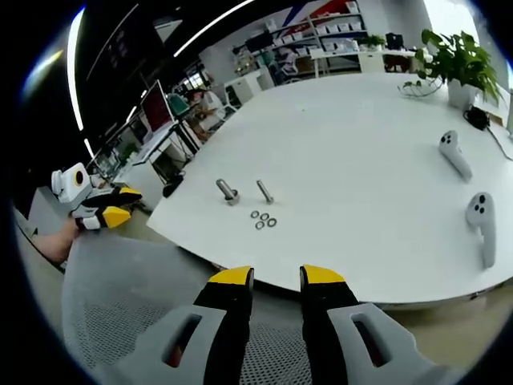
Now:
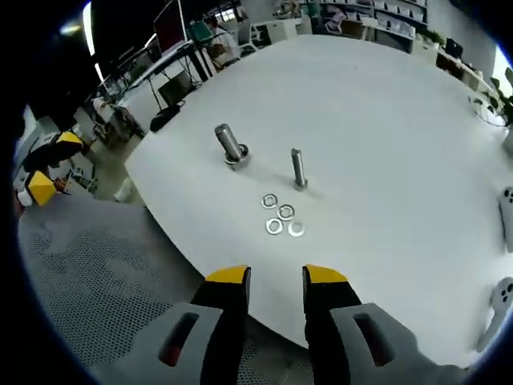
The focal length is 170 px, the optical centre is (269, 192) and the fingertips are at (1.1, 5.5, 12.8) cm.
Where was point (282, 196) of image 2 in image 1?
[261, 209]
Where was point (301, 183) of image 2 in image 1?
[269, 199]
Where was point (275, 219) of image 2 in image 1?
[259, 222]
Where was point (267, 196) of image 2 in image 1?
[253, 212]
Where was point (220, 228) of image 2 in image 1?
[229, 238]
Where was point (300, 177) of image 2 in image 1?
[268, 196]
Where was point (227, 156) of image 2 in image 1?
[225, 197]
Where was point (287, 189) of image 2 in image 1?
[263, 206]
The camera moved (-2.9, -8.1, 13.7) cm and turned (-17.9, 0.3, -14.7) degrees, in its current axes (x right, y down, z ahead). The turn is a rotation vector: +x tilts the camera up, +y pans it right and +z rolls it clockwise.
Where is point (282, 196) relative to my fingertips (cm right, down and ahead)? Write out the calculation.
Match in image 1: (261, 209)
Lens distortion: small
Without the rotation = (261, 209) rotated by (17.9, -0.3, 14.7) degrees = (263, 153)
Disparity in y = 153 - 196 = -43 px
Pixels from centre = 153 - 192 = -39 px
Depth = (focal length * move down - pixels from centre * move ahead) / disparity = (170 * (-8.1) - (-39) * 13.7) / (-43) = (-1377 - (-534.3)) / (-43) = -842.7 / (-43) = 19.6 cm
Right of the camera = (x - centre x) * depth / focal length = (282 - 269) * 19.6 / 170 = 1.5 cm
Down from the camera = (y - centre y) * depth / focal length = (196 - 192) * 19.6 / 170 = 0.5 cm
From the fingertips = (right, down, depth) - fingertips = (1.5, 0.5, 19.6) - (1.1, 5.5, 12.8) = (0.4, -5.0, 6.8) cm
Between the fingers? no
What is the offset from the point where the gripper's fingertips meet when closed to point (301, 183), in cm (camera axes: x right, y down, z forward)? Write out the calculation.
Match in image 1: (269, 199)
Lens distortion: small
Without the rotation = (269, 199) rotated by (17.9, -0.3, 14.7) degrees = (273, 145)
Disparity in y = 145 - 183 = -38 px
Pixels from centre = 145 - 192 = -47 px
Depth = (focal length * move down - pixels from centre * move ahead) / disparity = (170 * (-8.1) - (-47) * 13.7) / (-38) = (-1377 - (-643.9)) / (-38) = -733.1 / (-38) = 19.3 cm
Right of the camera = (x - centre x) * depth / focal length = (301 - 269) * 19.3 / 170 = 3.6 cm
Down from the camera = (y - centre y) * depth / focal length = (183 - 192) * 19.3 / 170 = -1.0 cm
From the fingertips = (right, down, depth) - fingertips = (3.6, -1.0, 19.3) - (1.1, 5.5, 12.8) = (2.5, -6.5, 6.5) cm
Between the fingers? no
